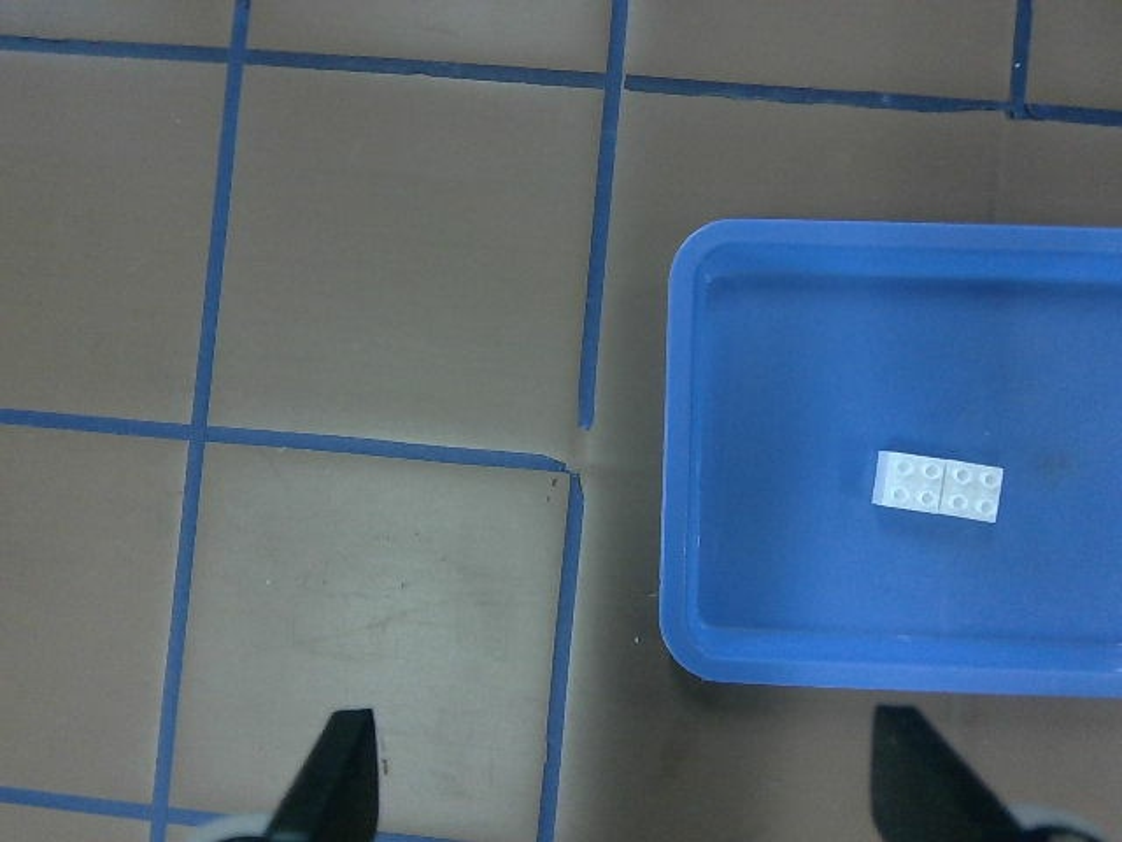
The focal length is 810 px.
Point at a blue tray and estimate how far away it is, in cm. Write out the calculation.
Location: (831, 342)
Endpoints: (889, 686), (902, 225)
Size in pixels = √((902 - 889)² + (686 - 225)²) = 461 px
Actual size ≈ 26.2 cm
Distance from the camera = focal length × actual size / size in pixels = 810 × 26.2 / 461 = 46.0 cm
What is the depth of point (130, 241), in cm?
51.9
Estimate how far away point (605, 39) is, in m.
0.51
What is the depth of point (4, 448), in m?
0.52
